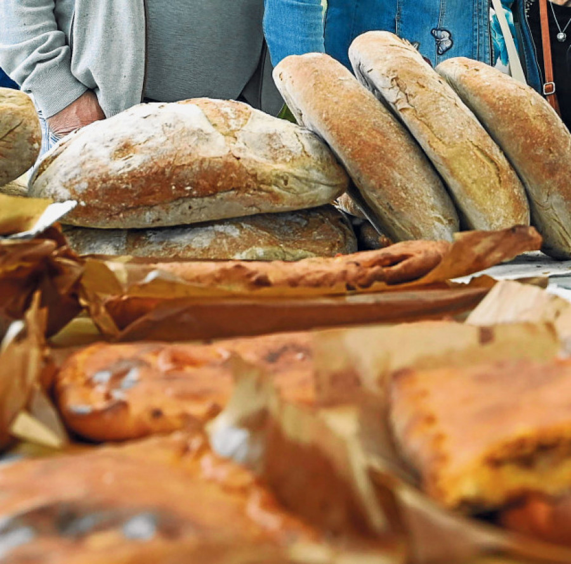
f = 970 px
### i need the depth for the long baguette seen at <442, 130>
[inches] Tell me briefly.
44.8 in or so.

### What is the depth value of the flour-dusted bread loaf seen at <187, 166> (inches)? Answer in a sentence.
It's roughly 44.1 in from the lens.

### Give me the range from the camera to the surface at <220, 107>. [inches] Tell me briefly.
Roughly 47.5 in from the viewpoint.

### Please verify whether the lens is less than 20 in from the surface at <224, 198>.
no

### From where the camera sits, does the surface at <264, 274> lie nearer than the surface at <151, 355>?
no

